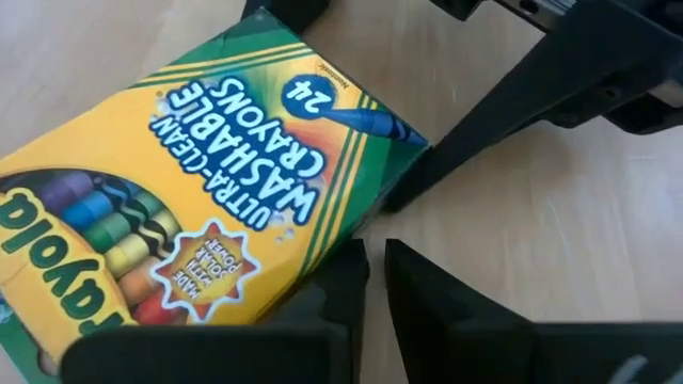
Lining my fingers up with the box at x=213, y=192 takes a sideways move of 4.3 centimetres to the left.
